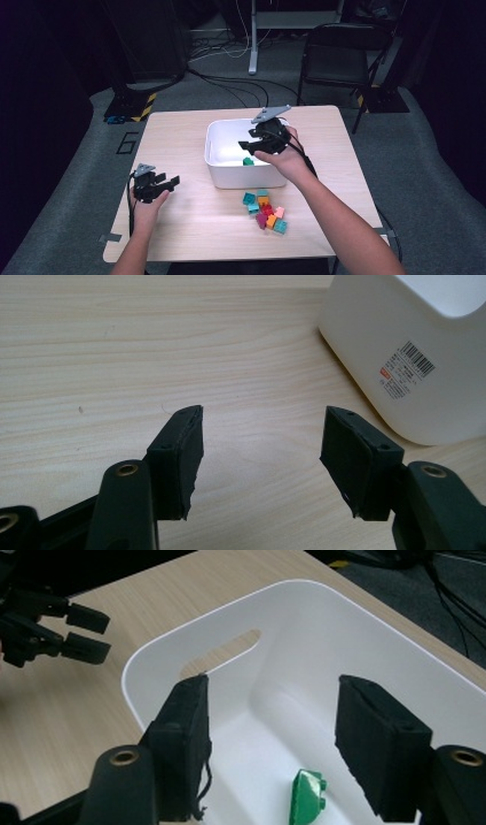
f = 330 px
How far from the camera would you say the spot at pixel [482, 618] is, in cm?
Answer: 144.0 cm
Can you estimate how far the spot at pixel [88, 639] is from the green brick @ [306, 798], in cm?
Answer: 24.4 cm
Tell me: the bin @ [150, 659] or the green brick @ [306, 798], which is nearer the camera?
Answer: the bin
